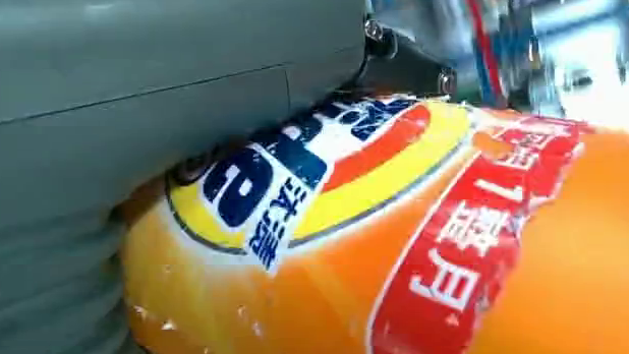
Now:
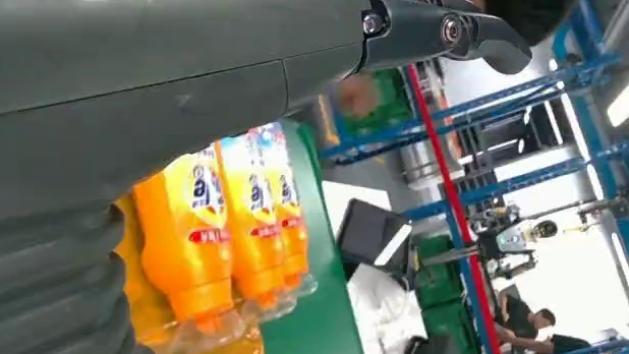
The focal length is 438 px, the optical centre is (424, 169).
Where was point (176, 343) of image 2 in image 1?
hidden
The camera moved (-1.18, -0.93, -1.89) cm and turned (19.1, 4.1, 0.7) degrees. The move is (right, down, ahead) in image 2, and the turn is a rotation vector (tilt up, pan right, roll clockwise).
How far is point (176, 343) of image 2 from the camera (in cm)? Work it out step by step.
Match in image 1: hidden, so can't triangulate
Estimated depth ≈ 40.7 cm
